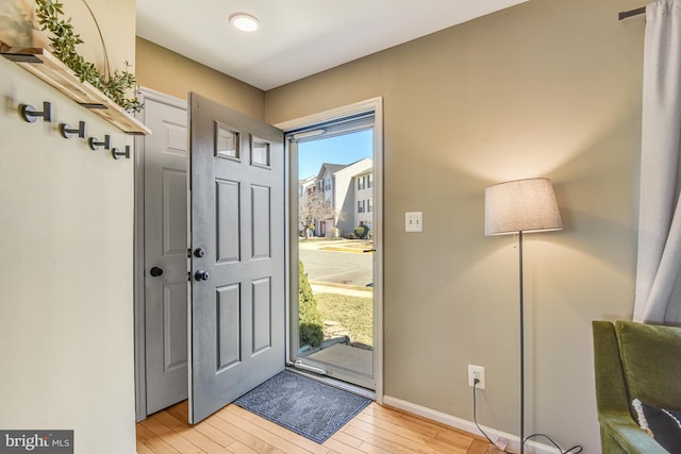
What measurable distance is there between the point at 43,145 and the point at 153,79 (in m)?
1.28

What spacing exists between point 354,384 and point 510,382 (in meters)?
1.09

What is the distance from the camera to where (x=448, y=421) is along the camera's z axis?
1.87 m

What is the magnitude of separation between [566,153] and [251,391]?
8.08ft

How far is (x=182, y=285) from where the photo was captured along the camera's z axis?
2.13 metres

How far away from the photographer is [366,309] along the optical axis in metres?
2.45

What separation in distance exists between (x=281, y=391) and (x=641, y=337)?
2054 mm

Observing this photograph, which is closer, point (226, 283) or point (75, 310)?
point (75, 310)

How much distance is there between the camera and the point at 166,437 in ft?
5.79

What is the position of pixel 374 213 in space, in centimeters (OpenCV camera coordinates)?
(24, -10, 219)

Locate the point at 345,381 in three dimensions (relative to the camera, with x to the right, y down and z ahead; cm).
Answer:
(4, 118, 238)

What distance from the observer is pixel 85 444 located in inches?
46.8

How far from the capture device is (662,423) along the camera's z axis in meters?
1.07

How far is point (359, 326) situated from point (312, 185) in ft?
4.05

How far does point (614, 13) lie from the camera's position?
1.45m

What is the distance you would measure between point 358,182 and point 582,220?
1405 millimetres

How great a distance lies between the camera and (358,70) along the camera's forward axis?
2219 mm

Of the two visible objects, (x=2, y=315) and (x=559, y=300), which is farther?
(x=559, y=300)

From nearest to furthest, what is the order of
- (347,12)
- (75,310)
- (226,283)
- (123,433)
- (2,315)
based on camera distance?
1. (2,315)
2. (75,310)
3. (123,433)
4. (347,12)
5. (226,283)

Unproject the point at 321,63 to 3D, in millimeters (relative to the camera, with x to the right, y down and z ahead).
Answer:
(-136, -1196, 2271)

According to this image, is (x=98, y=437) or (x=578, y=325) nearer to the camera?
(x=98, y=437)

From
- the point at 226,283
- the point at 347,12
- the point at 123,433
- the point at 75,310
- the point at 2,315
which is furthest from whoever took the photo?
the point at 226,283

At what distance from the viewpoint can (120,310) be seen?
4.65 ft
